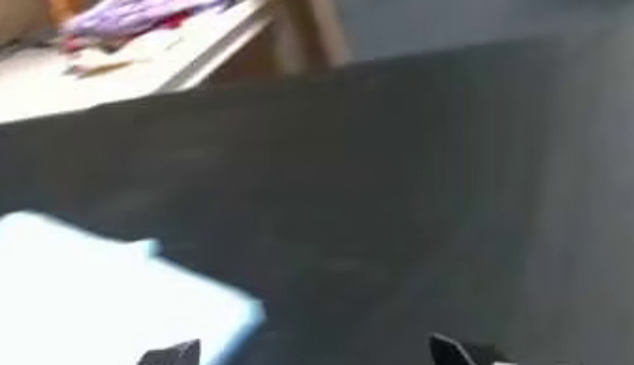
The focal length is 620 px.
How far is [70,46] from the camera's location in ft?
3.319

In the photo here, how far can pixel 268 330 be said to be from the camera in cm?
32.9

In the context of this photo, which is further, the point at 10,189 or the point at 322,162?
the point at 10,189

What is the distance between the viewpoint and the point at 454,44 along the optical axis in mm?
2886

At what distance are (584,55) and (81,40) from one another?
31.12 inches

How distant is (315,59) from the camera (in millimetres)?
1232

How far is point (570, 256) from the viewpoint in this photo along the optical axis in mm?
306

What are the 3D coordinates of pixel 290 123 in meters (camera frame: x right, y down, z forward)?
(-0.024, -0.052, 0.554)

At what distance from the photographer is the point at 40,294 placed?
43.0 cm

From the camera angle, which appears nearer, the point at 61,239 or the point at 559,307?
the point at 559,307

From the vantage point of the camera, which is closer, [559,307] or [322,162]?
[559,307]

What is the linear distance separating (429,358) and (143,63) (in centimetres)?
76.8

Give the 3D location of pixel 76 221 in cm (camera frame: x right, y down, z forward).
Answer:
(-20.7, 3.3, 52.0)

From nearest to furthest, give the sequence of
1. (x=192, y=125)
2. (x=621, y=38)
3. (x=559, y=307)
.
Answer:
(x=559, y=307)
(x=621, y=38)
(x=192, y=125)

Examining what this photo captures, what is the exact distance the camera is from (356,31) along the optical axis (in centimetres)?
350.0

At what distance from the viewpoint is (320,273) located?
1.171 feet

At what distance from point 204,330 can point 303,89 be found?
32.4cm

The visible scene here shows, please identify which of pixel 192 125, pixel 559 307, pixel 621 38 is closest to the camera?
pixel 559 307

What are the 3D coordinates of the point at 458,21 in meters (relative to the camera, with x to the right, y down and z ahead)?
(0.691, -0.790, 3.121)

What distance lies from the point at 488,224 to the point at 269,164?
20.4 centimetres

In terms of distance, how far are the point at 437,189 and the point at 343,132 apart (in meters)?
0.128

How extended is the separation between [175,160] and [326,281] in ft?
0.862

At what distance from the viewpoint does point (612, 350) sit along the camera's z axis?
253 mm
